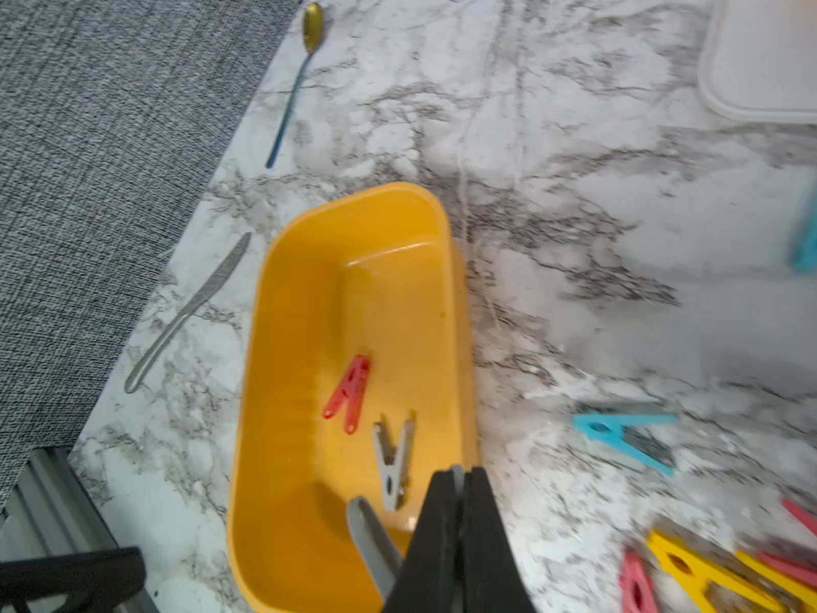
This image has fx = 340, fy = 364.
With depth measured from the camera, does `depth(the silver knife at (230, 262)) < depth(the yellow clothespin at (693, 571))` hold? no
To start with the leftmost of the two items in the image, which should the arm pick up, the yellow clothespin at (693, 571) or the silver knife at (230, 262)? the silver knife
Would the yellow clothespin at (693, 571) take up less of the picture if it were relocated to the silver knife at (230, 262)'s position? yes
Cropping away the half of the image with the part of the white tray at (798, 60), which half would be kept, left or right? left
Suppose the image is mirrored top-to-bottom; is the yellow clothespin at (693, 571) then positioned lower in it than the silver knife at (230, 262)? no
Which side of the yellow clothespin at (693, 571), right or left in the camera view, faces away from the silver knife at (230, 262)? right
